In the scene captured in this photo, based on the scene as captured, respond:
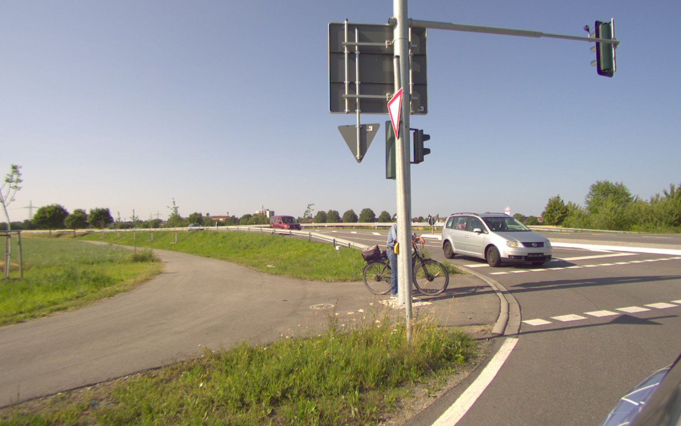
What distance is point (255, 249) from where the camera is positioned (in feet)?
93.4

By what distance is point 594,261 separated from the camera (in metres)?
12.2

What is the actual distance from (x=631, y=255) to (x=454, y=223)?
6.02 m

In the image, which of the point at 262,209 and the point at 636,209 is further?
the point at 262,209

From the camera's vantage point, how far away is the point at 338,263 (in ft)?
47.3

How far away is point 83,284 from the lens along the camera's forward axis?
10.3 m

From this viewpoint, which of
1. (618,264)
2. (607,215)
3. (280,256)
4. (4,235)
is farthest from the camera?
(607,215)

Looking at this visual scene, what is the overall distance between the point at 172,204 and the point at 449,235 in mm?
47289

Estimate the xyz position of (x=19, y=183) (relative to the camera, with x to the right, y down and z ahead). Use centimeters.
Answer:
(-1153, -104, 1327)

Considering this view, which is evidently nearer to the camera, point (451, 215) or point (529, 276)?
point (529, 276)

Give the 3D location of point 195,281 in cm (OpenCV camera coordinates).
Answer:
(-440, 199, 1134)

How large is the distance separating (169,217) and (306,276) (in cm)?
4702

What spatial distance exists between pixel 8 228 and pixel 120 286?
19.5 feet

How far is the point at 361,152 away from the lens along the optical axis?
7.40m

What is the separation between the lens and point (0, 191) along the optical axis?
1278 centimetres

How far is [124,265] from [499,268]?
17873 millimetres

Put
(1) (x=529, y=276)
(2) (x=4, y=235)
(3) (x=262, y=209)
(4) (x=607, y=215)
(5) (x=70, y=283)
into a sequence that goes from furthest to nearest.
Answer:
(3) (x=262, y=209) → (4) (x=607, y=215) → (2) (x=4, y=235) → (5) (x=70, y=283) → (1) (x=529, y=276)

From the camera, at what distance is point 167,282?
447 inches

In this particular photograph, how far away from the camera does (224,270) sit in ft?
46.7

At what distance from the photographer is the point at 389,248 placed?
769cm

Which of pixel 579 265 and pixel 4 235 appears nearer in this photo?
pixel 579 265

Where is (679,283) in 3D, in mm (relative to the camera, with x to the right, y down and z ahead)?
(7110, 1429, 8162)

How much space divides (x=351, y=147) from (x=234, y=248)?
89.3 feet
